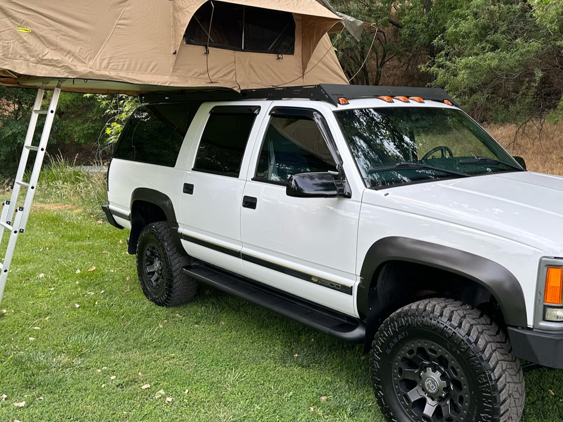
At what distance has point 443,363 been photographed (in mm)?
3037

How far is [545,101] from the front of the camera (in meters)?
15.6

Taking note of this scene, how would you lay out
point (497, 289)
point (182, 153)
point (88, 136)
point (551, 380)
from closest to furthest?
point (497, 289) < point (551, 380) < point (182, 153) < point (88, 136)

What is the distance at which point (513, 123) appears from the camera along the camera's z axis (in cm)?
1500

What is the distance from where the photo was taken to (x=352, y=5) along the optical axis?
18.1m

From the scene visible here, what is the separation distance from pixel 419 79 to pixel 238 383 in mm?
19068

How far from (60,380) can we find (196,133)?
2224mm

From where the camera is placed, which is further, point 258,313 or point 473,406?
point 258,313

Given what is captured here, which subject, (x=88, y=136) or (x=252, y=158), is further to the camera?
(x=88, y=136)

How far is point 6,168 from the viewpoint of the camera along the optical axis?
68.7 ft

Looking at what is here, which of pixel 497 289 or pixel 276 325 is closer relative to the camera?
pixel 497 289

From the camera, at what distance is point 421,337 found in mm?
3056

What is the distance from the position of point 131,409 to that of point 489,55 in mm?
11052

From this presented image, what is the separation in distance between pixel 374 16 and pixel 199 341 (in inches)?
645

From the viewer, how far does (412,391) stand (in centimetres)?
321

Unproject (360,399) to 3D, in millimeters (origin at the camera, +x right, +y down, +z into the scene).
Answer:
(537, 1275, 3749)

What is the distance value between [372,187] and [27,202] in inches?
107

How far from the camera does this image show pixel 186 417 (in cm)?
362

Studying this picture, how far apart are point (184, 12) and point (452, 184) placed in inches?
105

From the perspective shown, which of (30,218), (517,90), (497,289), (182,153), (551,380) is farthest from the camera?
(517,90)

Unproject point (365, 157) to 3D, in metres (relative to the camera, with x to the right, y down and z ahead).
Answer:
(0.55, -0.35, 3.56)

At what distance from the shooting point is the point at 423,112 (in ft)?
13.5

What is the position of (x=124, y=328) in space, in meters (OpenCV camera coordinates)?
(-1.39, 1.04, 5.07)
